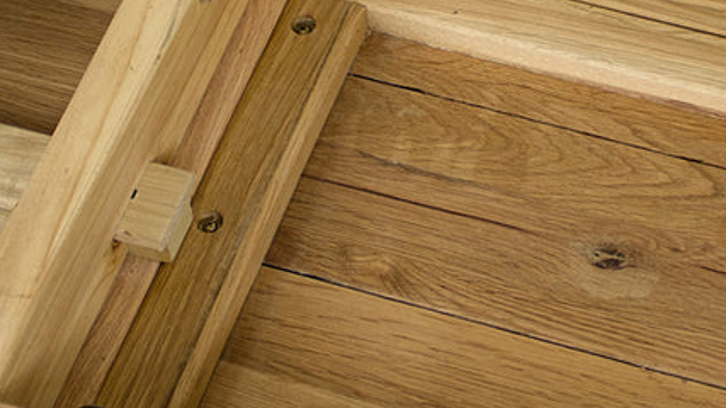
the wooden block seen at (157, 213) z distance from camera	1.23 m
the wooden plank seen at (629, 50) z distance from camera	1.33 m
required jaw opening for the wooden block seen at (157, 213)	0.04 m
